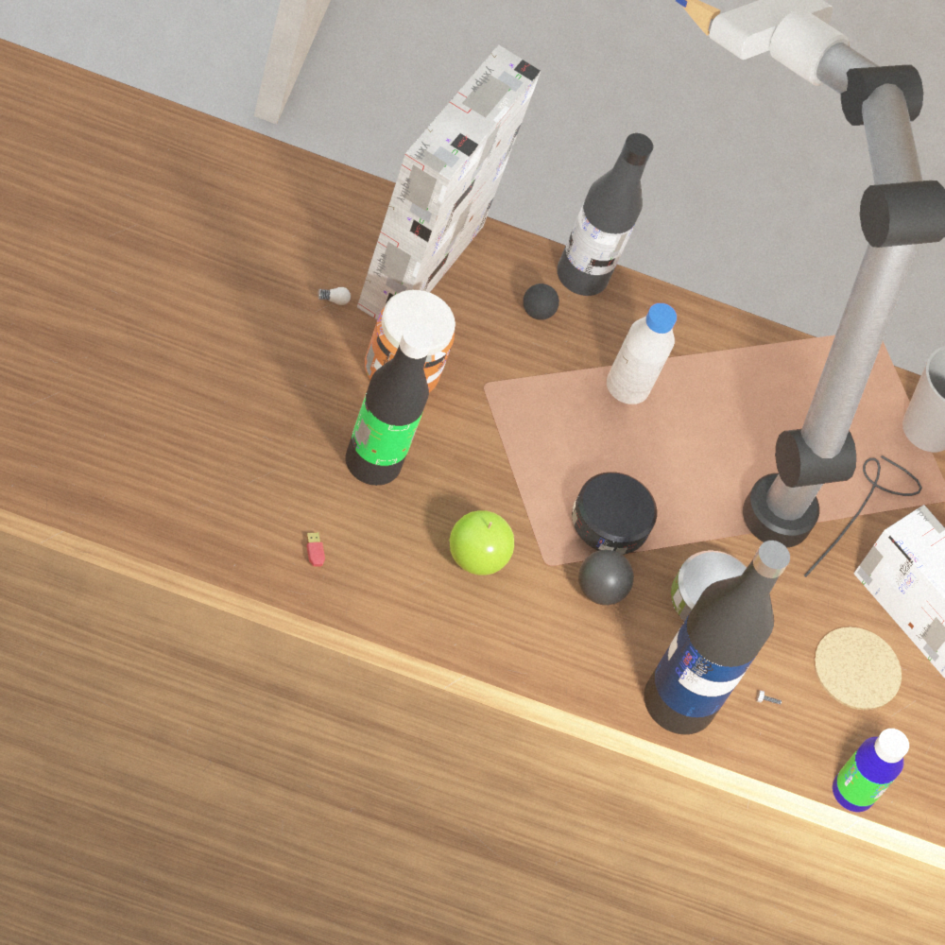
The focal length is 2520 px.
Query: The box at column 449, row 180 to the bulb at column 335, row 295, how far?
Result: Around 0.26 metres.
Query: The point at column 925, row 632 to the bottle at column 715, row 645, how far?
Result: Around 0.34 metres.
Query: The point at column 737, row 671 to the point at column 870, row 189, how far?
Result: Around 0.47 metres.
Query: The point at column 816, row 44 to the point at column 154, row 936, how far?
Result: Around 1.18 metres.
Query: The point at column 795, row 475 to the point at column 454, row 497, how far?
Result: Around 0.35 metres.
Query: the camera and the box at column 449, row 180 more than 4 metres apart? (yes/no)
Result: No.
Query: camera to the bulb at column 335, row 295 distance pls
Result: Around 2.70 metres.
